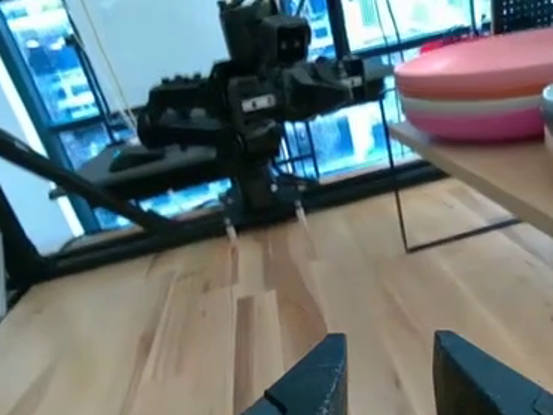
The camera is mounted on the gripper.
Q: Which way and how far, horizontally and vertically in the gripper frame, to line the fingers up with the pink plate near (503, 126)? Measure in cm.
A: right 9.9 cm, up 3.2 cm
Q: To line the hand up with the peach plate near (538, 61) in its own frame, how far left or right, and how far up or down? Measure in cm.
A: right 11.4 cm, up 7.2 cm
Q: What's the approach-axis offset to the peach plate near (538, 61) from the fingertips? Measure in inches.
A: 9.3 in
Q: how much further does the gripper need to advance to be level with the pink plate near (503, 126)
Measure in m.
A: 0.248 m
